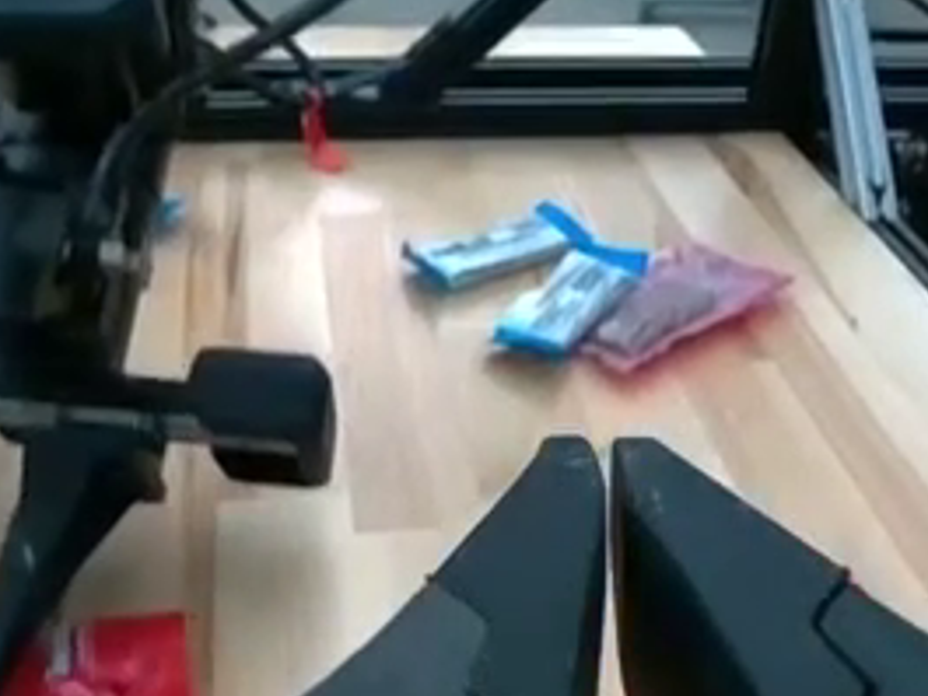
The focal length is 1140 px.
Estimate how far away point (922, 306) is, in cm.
51.5
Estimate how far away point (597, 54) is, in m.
0.74
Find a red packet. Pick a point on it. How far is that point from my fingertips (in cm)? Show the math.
Where the fingertips would meet: at (609, 485), depth ≈ 11.0 cm
Red packet: at (110, 666), depth ≈ 31.0 cm
Ahead = object depth - fingertip depth = 31.0 - 11.0 = 20.0 cm
Right of the fingertips ≈ -11.8 cm
Down from the fingertips ≈ 8.5 cm
Distance = √(ahead² + right² + down²) = √(20.0² + (-11.8)² + 8.5²) = 24.7 cm
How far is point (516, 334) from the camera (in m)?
0.45
